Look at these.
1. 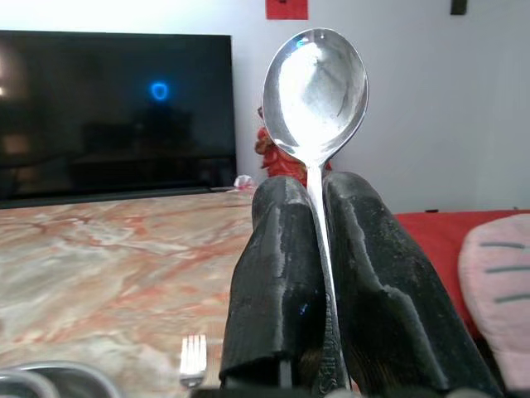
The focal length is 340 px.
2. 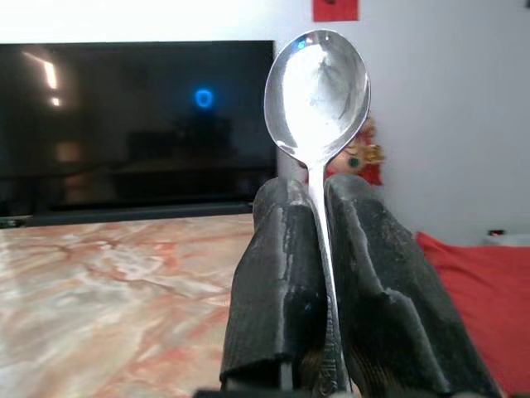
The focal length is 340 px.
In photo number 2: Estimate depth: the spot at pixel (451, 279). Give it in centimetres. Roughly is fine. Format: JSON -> {"answer_cm": 75}
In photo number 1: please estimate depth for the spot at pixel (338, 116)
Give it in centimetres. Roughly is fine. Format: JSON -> {"answer_cm": 12}
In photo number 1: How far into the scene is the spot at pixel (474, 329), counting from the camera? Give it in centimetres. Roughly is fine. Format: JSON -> {"answer_cm": 65}
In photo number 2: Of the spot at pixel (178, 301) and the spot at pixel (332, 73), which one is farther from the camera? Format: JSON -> {"answer": "spot at pixel (178, 301)"}
